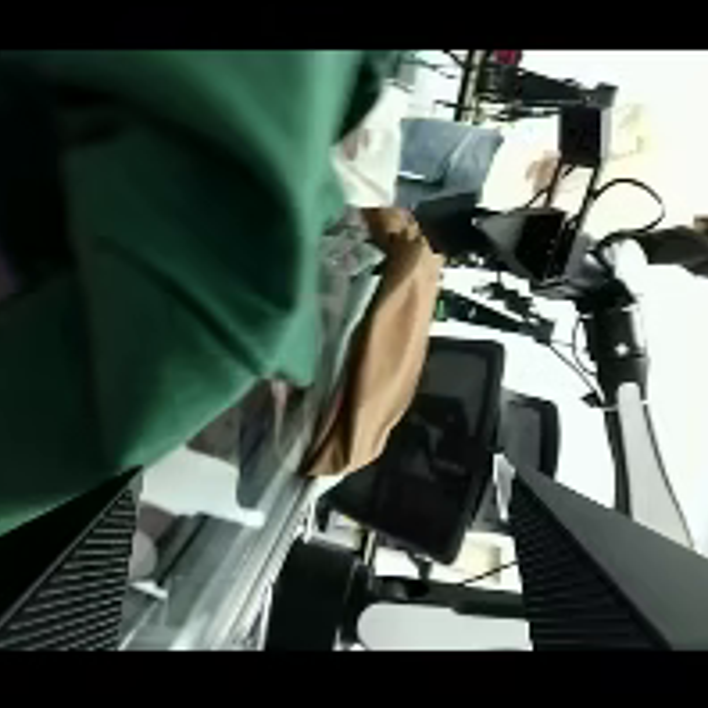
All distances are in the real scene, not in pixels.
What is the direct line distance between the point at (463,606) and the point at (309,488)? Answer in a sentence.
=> Between the point at (463,606) and the point at (309,488), the distance is 232 millimeters.
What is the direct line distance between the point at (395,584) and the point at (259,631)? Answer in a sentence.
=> Between the point at (395,584) and the point at (259,631), the distance is 143 millimeters.
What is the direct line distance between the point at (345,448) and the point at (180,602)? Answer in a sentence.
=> Between the point at (345,448) and the point at (180,602), the distance is 458 millimeters.
